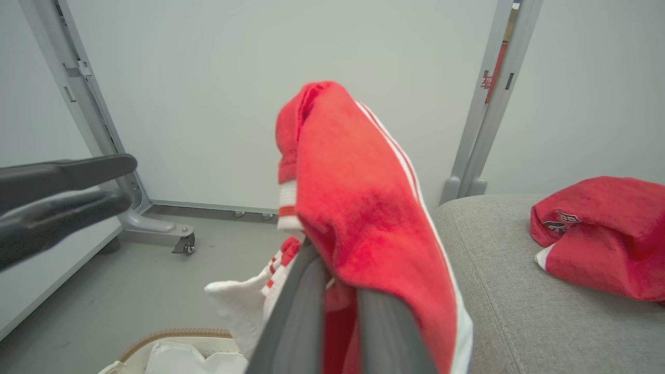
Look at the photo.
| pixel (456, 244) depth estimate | 35.3 cm |
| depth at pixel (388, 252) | 7.2 cm |
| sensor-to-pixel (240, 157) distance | 72.2 cm |
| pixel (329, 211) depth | 7.3 cm |
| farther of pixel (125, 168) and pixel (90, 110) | pixel (90, 110) |
